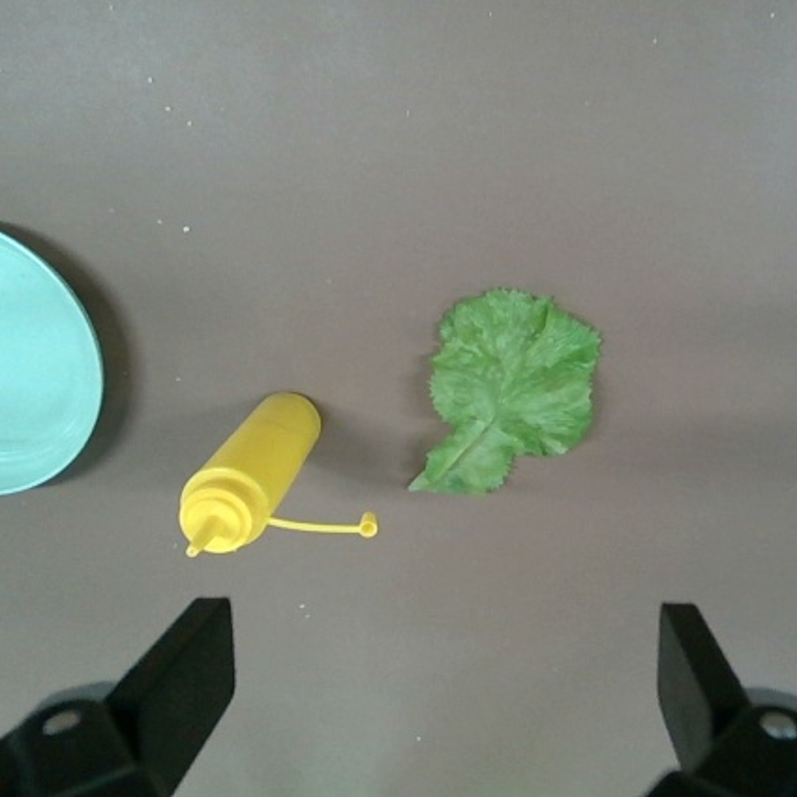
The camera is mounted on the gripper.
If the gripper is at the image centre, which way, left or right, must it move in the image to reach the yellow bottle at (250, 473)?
left
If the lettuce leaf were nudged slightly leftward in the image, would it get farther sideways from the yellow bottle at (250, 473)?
no
